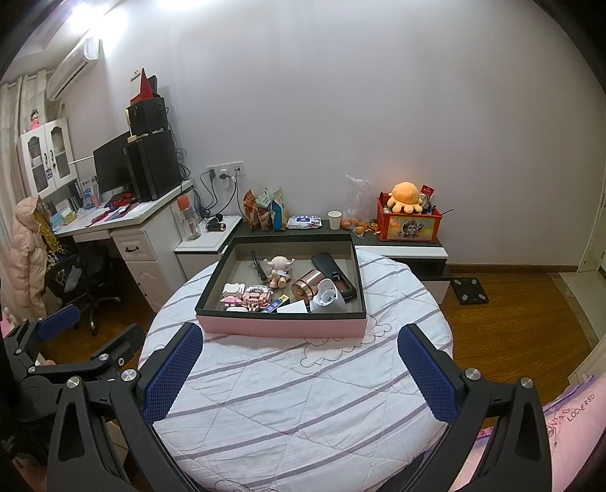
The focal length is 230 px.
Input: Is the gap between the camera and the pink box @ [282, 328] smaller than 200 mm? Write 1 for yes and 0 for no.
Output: 0
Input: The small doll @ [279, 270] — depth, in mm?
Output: around 477 mm
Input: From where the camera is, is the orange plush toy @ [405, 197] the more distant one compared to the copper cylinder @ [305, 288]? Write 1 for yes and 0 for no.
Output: 1
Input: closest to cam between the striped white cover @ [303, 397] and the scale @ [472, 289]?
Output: the striped white cover
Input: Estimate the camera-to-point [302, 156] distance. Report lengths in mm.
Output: around 1186 mm
